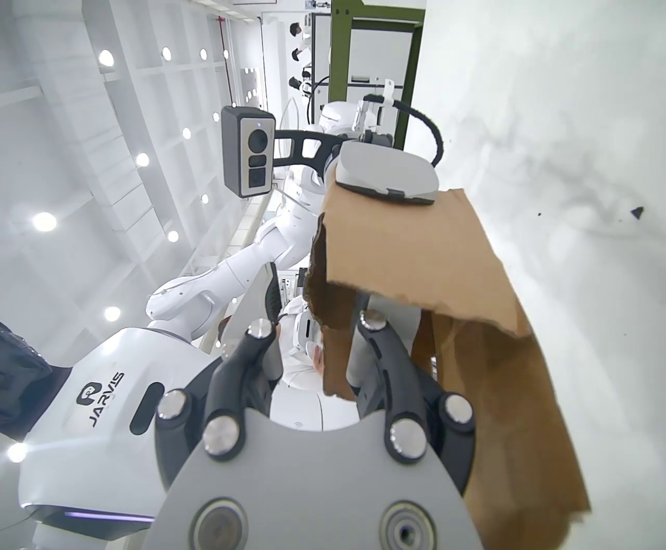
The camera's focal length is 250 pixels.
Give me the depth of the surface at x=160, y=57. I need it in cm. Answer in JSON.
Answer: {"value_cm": 383.8}
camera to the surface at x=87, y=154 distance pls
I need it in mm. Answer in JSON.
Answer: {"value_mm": 3060}
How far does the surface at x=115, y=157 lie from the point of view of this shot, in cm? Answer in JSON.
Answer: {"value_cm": 345.9}
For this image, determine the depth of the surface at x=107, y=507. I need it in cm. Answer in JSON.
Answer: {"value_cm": 25.6}
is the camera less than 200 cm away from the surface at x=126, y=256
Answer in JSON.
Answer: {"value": false}
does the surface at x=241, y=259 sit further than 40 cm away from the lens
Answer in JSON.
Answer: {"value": true}
